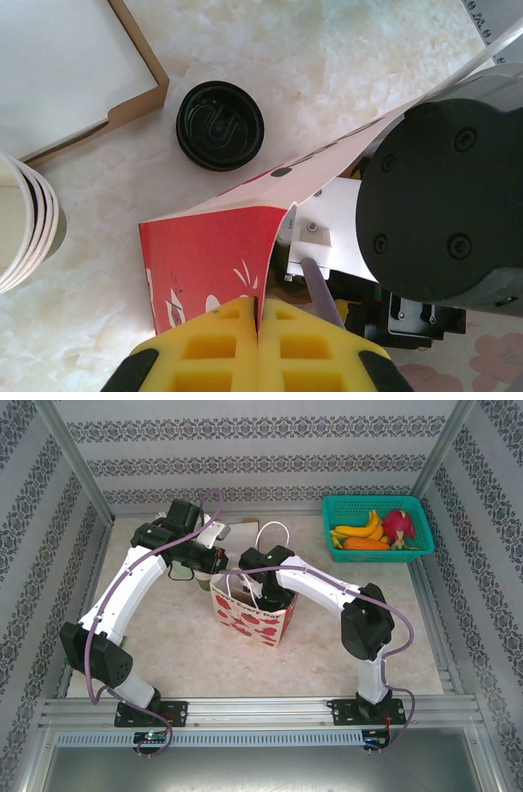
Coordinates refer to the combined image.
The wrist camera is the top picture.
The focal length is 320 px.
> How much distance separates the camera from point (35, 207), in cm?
16.0 cm
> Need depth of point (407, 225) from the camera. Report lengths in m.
0.092 m
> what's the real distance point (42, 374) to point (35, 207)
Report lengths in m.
0.203 m
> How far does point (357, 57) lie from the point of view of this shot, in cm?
44.0 cm
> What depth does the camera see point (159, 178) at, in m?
0.329 m
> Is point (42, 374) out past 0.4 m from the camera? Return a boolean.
false
